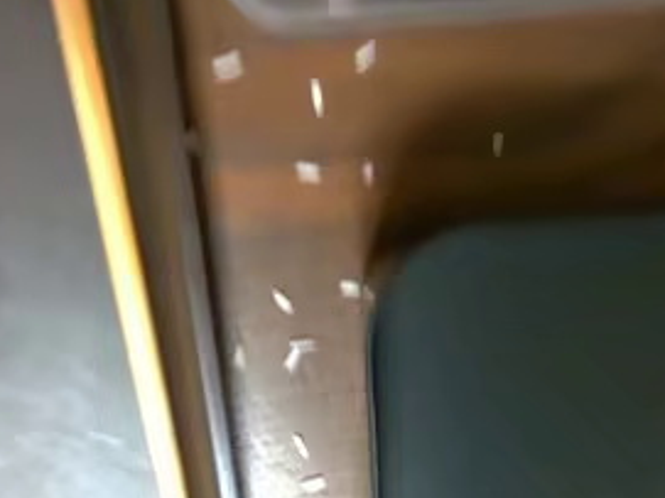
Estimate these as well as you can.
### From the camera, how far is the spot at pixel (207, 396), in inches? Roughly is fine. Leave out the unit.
8

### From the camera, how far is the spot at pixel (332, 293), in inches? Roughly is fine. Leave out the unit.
8

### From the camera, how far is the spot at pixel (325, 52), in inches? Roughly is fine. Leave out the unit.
8

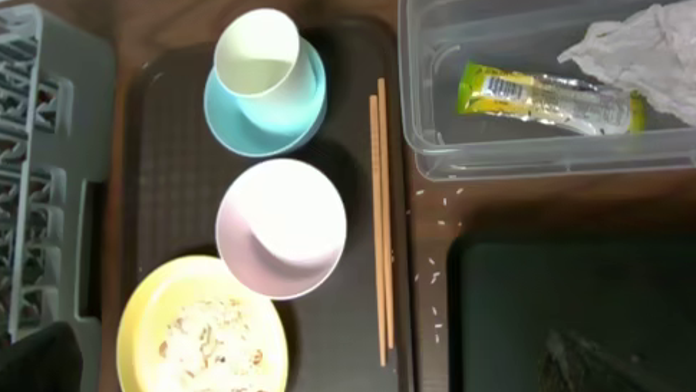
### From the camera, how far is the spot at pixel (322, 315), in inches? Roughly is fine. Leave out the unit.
17

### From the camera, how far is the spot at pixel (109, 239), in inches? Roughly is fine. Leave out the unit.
19

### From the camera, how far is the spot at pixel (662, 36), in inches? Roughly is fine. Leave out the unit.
14

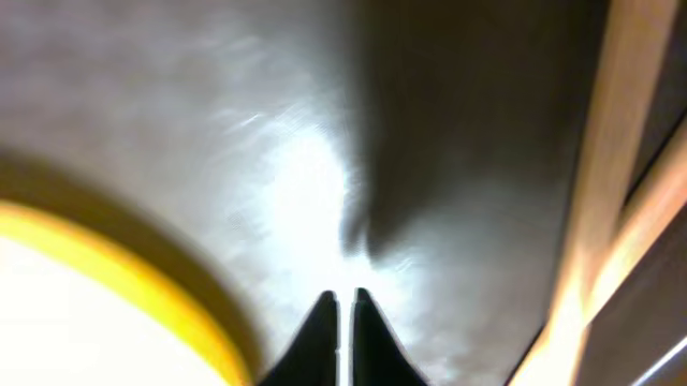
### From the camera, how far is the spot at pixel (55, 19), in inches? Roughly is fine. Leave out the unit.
3

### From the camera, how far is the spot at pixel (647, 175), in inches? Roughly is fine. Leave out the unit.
3

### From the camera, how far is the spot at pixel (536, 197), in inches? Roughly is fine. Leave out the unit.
3

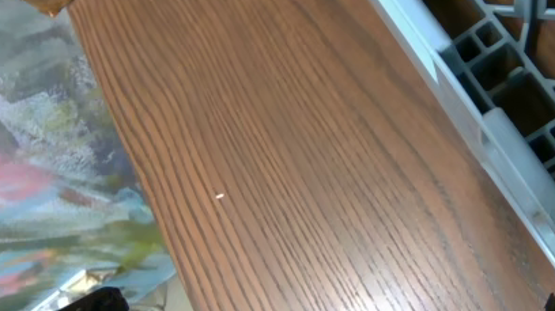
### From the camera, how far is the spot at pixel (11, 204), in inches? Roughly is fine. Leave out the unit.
28

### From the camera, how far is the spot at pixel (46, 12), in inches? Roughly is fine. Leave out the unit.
18

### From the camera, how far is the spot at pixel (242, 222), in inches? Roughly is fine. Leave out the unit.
12

